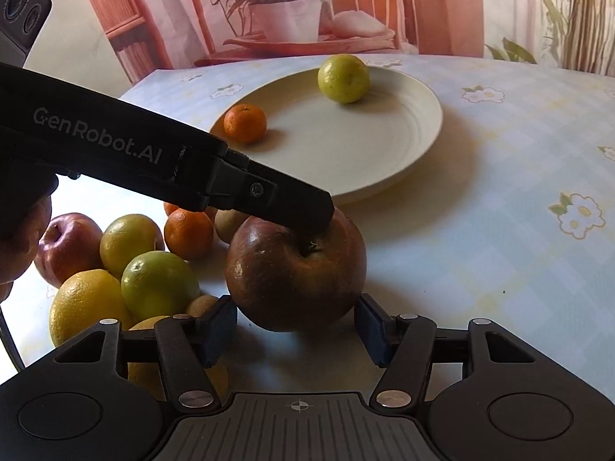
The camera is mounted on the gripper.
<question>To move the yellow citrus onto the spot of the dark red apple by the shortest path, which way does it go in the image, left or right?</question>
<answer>right</answer>
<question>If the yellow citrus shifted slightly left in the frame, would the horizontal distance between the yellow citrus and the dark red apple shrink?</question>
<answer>no</answer>
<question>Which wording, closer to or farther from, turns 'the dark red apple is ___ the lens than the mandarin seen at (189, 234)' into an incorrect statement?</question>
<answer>farther from</answer>
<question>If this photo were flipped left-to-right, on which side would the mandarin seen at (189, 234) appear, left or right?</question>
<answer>right</answer>
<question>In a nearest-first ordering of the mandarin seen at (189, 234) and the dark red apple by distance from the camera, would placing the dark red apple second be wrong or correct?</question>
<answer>wrong</answer>
